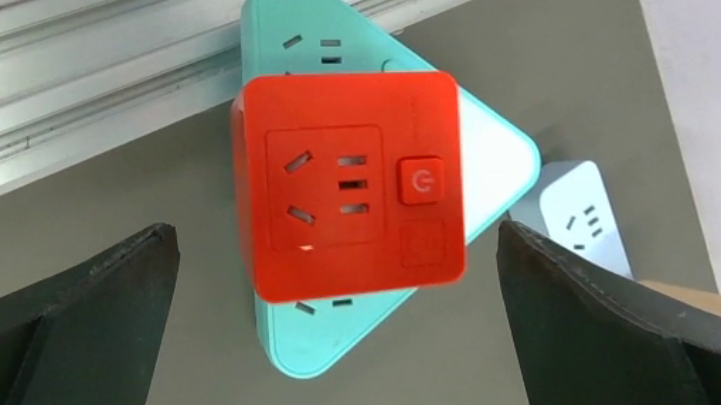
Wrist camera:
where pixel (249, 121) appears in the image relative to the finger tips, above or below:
above
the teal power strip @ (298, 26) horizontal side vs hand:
left
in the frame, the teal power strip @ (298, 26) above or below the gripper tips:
above
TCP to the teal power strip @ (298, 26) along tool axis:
3.1 inches
